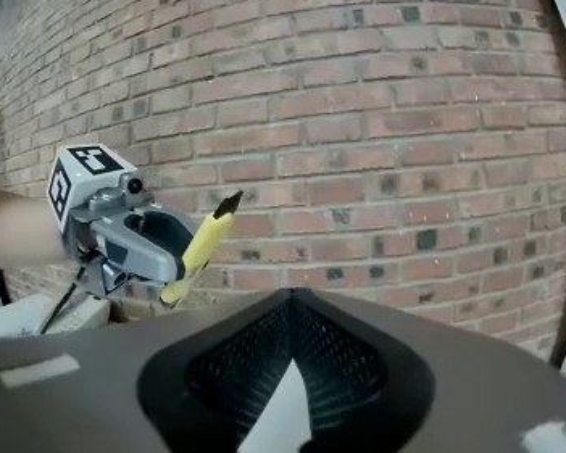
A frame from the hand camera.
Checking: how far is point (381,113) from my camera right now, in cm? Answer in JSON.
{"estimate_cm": 40.4}
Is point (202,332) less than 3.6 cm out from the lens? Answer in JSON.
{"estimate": false}
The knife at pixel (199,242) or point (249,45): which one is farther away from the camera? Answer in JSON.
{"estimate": "point (249,45)"}
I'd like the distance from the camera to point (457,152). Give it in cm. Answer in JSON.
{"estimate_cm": 39.0}
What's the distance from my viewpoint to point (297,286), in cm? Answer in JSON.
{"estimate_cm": 52.0}
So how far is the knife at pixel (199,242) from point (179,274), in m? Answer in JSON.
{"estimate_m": 0.037}
